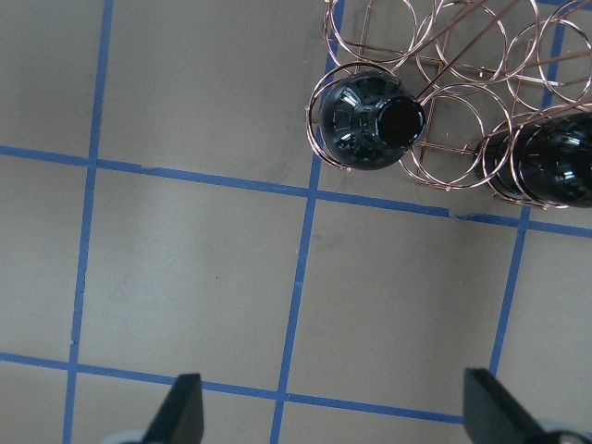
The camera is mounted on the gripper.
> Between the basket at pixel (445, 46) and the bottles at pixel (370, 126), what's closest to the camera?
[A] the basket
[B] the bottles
[B]
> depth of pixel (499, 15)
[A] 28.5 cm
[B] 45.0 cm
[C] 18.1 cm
[B]
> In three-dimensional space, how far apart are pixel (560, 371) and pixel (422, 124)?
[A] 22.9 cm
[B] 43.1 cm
[B]
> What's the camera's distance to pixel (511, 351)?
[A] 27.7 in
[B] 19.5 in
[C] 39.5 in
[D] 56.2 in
[B]
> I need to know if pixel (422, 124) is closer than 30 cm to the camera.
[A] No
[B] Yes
[B]
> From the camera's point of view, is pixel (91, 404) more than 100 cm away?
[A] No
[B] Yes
[A]
